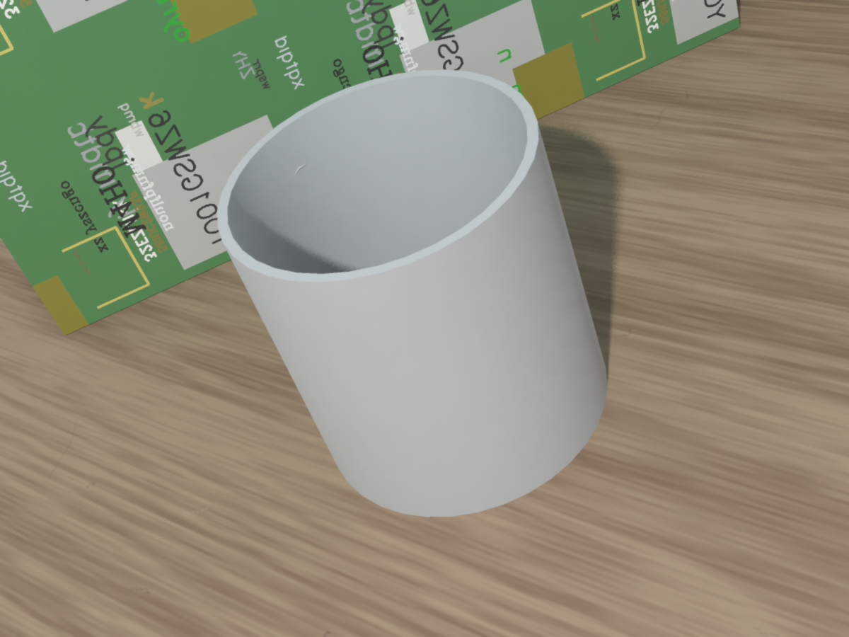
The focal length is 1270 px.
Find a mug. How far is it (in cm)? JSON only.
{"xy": [436, 328], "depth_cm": 32.4}
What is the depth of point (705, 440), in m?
0.37
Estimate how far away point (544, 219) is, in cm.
33.5
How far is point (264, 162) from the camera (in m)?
0.37
